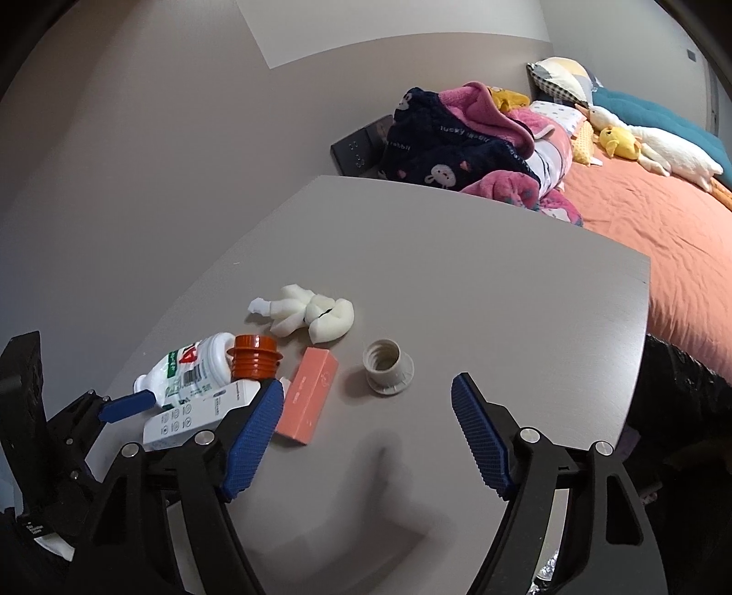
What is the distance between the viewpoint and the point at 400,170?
1.485 ft

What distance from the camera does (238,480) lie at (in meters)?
0.064

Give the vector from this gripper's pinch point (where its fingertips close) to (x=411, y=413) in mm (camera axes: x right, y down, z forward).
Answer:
(27, 29, 36)

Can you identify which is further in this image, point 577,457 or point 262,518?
point 262,518

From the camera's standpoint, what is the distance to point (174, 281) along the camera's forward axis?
0.346 meters

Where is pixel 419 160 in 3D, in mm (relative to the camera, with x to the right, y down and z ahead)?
(89, -245, 418)

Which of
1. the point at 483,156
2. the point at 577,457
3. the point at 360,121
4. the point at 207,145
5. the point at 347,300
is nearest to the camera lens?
the point at 577,457

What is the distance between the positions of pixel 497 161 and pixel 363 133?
259 mm

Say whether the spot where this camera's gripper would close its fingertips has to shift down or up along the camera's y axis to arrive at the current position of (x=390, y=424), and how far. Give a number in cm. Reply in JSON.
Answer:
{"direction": "down", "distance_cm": 3.6}

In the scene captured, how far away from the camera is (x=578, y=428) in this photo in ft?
0.393

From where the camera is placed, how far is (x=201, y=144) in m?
0.290

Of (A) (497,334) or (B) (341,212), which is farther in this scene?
(B) (341,212)

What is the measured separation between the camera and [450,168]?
0.391 metres

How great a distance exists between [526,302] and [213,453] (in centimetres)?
20.6

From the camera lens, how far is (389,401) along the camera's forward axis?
175 millimetres

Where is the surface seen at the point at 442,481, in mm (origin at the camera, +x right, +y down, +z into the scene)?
(43, 98, 133)

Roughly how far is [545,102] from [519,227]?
4.654 feet

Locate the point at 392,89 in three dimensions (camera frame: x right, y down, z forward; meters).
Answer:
(0.056, -0.463, 0.464)

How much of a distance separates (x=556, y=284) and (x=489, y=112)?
0.326 m

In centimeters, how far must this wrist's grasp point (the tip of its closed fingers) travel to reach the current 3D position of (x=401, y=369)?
4.5

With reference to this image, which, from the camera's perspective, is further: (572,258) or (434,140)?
(434,140)

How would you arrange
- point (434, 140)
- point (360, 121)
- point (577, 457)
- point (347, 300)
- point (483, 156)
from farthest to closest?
point (360, 121) → point (434, 140) → point (483, 156) → point (347, 300) → point (577, 457)

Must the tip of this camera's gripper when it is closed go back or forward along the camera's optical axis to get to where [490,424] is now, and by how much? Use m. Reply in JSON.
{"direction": "back", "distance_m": 0.051}

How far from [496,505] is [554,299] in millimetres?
148

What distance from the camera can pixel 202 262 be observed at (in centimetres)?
37.0

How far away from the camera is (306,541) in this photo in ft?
0.417

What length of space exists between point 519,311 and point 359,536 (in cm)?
18.3
